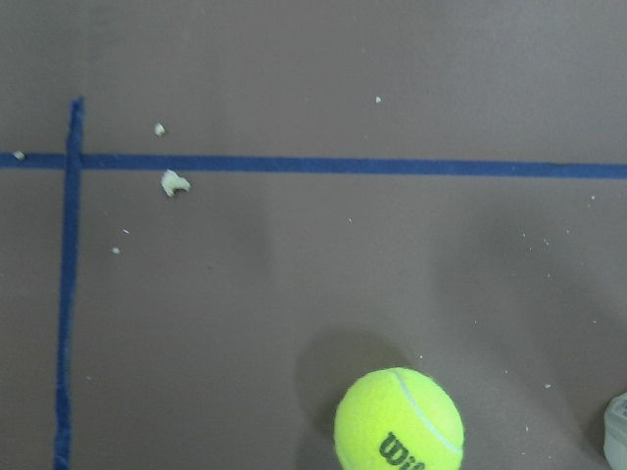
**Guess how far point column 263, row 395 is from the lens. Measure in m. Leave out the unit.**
0.278

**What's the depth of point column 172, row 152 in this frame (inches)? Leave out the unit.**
11.0

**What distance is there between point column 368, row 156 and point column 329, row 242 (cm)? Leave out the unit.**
5.9

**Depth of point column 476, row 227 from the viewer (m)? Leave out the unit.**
0.287

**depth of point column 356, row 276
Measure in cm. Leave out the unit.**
28.2

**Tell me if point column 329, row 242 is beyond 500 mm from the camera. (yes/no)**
No.

